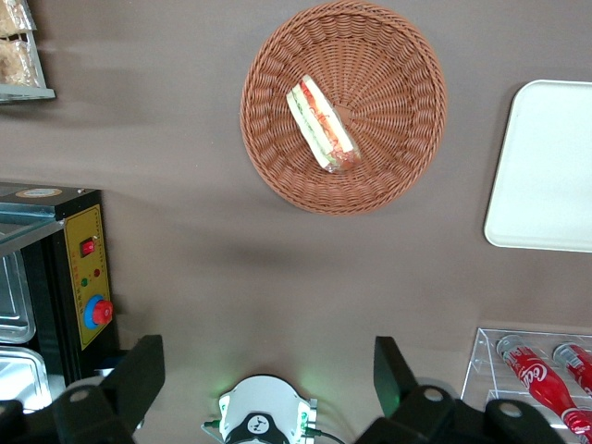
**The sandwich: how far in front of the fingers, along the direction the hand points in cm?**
Approx. 34.3cm.

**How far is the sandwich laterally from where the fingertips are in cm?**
4.5cm to the right.

